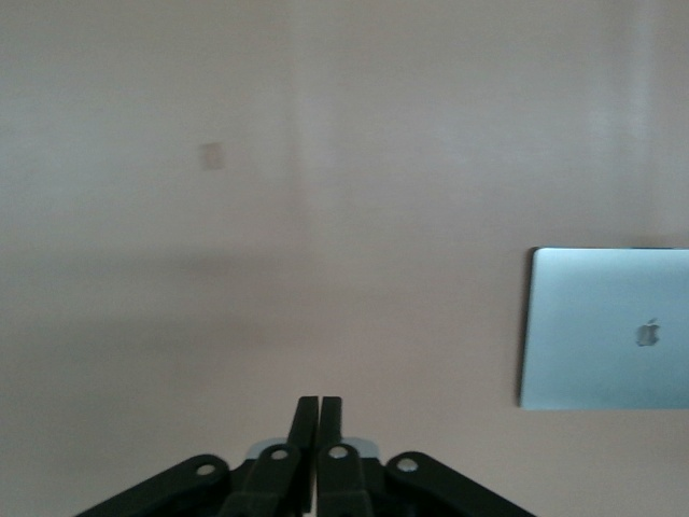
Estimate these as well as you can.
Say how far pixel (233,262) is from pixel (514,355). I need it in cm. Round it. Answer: About 37 cm apart.
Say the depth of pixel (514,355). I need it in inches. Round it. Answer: The depth is 21 in.
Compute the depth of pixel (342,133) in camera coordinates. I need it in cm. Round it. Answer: 47 cm from the camera.
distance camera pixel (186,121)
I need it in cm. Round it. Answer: Pixel (186,121) sits about 47 cm away.
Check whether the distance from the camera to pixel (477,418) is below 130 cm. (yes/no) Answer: yes
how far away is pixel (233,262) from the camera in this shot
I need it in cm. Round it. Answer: About 49 cm from the camera.
